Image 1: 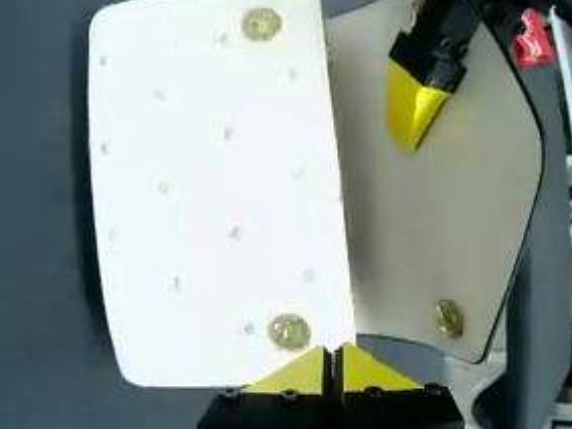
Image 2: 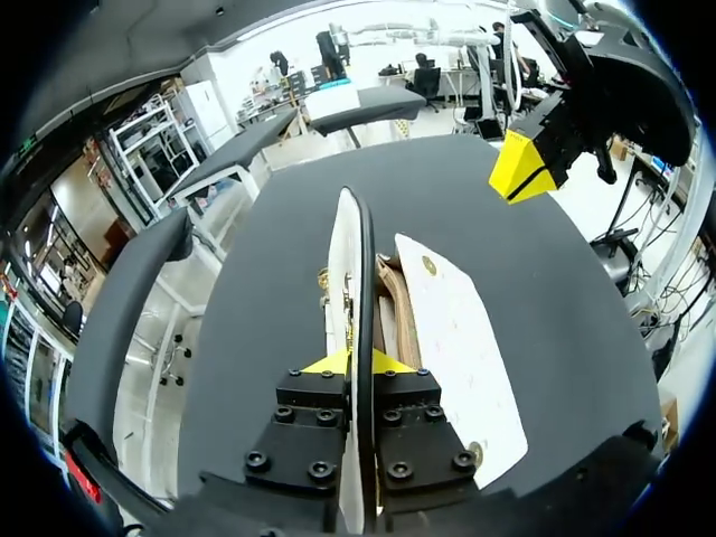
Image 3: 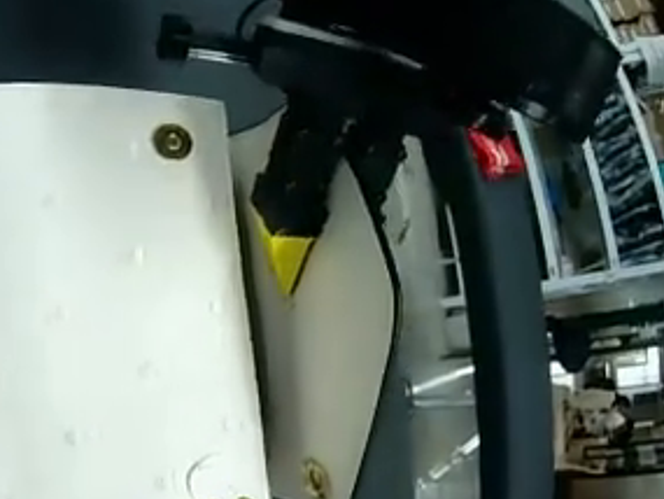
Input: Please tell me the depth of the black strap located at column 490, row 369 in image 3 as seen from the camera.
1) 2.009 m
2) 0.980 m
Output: 2)
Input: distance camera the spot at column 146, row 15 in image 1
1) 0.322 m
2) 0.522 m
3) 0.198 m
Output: 3)
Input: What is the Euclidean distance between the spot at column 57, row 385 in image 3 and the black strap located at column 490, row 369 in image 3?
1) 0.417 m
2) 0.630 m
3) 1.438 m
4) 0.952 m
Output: 4)
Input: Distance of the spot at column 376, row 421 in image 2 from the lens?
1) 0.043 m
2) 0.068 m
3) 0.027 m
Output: 2)
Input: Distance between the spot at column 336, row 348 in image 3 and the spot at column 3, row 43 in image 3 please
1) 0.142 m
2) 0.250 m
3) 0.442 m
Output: 2)
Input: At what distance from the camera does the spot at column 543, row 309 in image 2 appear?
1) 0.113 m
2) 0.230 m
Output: 2)
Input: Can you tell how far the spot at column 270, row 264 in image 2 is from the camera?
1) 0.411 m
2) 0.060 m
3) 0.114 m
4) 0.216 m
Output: 1)
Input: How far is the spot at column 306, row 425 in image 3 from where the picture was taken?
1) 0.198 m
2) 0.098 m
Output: 1)
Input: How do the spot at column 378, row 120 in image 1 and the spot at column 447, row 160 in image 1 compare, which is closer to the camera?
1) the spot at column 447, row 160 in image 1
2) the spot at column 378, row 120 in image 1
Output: 1)
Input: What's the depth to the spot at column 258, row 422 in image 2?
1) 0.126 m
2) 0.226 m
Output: 2)
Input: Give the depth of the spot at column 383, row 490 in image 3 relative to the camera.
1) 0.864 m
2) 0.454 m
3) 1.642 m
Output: 2)
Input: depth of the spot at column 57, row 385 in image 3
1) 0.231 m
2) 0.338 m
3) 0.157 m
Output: 3)
